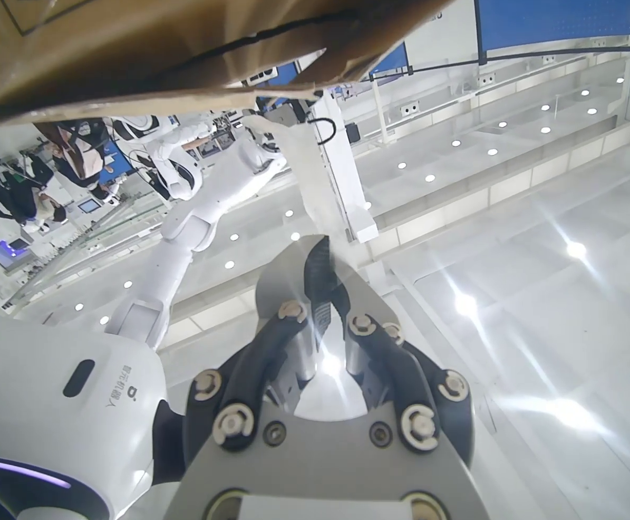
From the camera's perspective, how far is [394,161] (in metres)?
6.16

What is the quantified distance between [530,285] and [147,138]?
17.681 ft

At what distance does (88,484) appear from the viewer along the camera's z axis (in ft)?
1.10

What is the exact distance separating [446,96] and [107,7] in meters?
6.81

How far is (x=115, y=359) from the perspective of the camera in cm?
45.0

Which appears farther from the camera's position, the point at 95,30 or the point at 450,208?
the point at 450,208

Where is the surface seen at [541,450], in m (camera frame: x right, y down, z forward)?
(2.751, 2.344, 2.689)

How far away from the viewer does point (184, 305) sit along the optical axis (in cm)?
608.9

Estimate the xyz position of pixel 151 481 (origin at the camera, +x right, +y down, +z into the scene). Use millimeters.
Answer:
(-317, 427, 471)

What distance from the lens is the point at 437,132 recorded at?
19.412ft

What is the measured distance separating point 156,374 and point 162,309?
0.467 feet

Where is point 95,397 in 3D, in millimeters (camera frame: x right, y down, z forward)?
(-343, 215, 387)

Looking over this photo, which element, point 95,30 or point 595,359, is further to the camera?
point 595,359

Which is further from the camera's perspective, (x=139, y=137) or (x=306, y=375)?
(x=139, y=137)

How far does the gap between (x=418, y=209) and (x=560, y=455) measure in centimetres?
471.6

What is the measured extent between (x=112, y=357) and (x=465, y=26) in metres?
3.36

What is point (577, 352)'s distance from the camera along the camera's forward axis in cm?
304.2

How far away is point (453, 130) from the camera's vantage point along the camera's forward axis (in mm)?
5847

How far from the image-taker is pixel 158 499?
10.279 ft

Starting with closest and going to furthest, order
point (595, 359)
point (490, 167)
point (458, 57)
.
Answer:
point (458, 57) < point (595, 359) < point (490, 167)

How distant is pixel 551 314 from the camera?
3.51 m

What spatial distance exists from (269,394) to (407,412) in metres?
0.04

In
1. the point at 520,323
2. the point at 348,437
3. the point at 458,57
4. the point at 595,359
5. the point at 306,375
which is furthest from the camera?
the point at 520,323
